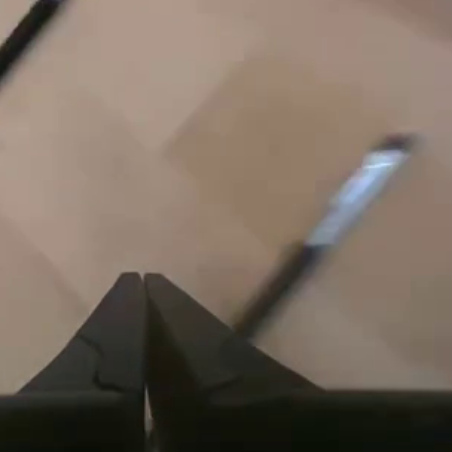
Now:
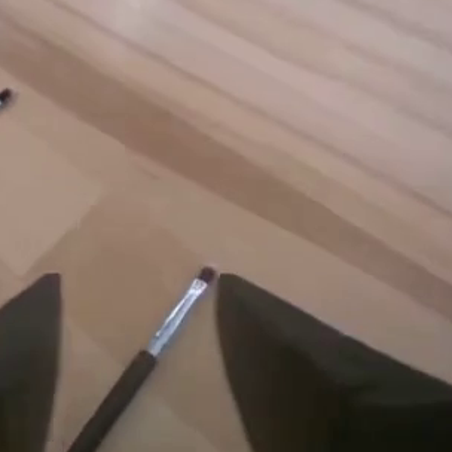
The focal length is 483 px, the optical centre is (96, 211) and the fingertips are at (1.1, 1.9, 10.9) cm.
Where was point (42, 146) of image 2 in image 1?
out of view
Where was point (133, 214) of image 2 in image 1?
[293, 67]
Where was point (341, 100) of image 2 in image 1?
out of view
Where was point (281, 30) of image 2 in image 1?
out of view
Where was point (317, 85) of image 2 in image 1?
out of view
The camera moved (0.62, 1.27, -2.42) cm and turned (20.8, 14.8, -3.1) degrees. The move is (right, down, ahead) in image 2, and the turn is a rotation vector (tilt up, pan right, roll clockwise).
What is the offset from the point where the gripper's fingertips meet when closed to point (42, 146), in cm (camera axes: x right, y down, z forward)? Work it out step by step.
Match in image 1: out of view, so can't triangulate
Depth by eye ≈ 19.2 cm
Right of the camera = (x − centre x) × depth ÷ focal length = (42 − 96) × 19.2 ÷ 483 = -2.1 cm
Down from the camera = (y − centre y) × depth ÷ focal length = (146 − 211) × 19.2 ÷ 483 = -2.6 cm
Offset = (right, down, depth) − fingertips = (-2.1, -2.6, 19.2) − (1.1, 1.9, 10.9) = (-3.2, -4.5, 8.3) cm
Between the fingers? no
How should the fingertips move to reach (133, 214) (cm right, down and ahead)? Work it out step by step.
Match in image 1: (293, 67)
Lens distortion: small
Corrected for the turn = (293, 67) rotated by (-20.8, -14.8, 3.1) degrees = (155, 257)
Disparity in y = 257 − 214 = 43 px
Pixels from centre = 257 − 211 = 46 px
Depth = (focal length × move down − pixels from centre × move ahead) ÷ disparity = (483 × 1.27 − 46 × (-2.42)) ÷ 43 = (613.41 − (-111.32)) ÷ 43 = 724.73 ÷ 43 = 16.9 cm
Right of the camera = (x − centre x) × depth ÷ focal length = (133 − 96) × 16.9 ÷ 483 = 1.3 cm
Down from the camera = (y − centre y) × depth ÷ focal length = (214 − 211) × 16.9 ÷ 483 = 0.1 cm
Offset = (right, down, depth) − fingertips = (1.3, 0.1, 16.9) − (1.1, 1.9, 10.9) = (0.2, -1.8, 6.0) cm
Between the fingers? no
